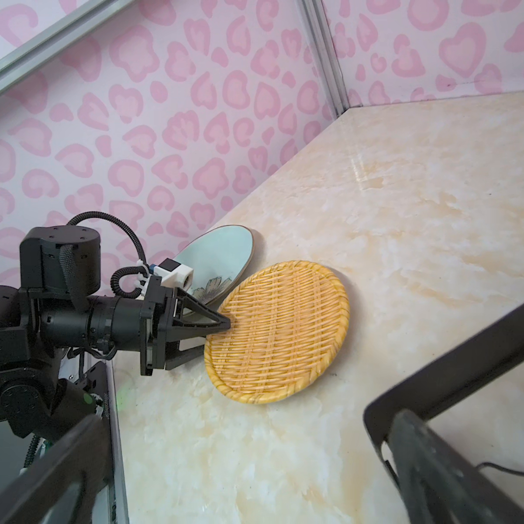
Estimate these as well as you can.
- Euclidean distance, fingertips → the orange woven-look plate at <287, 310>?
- 263 millimetres.
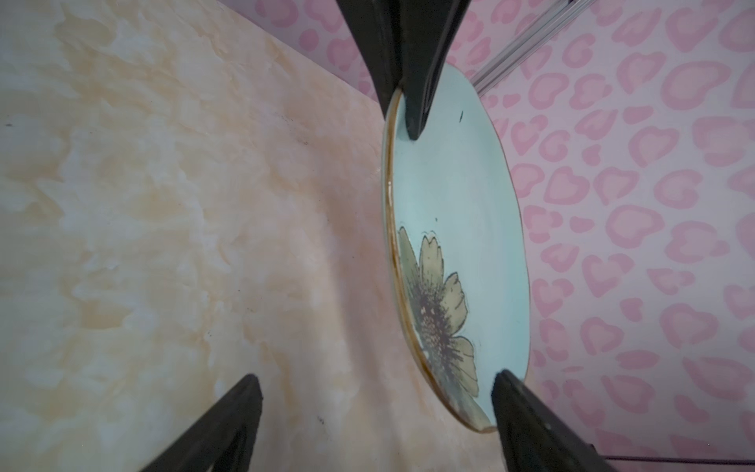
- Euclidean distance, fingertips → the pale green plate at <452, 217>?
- 112 millimetres.
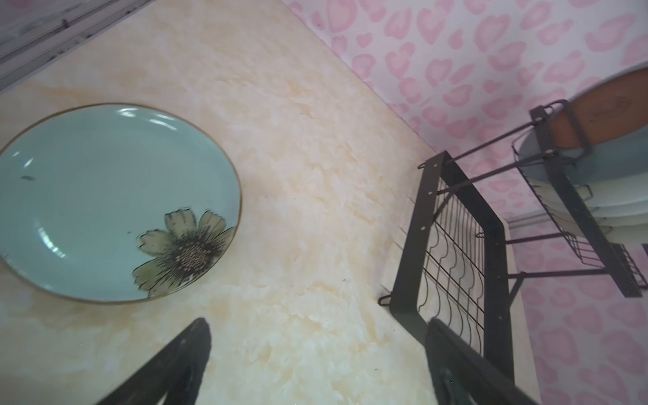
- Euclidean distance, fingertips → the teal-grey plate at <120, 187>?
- 253 millimetres.
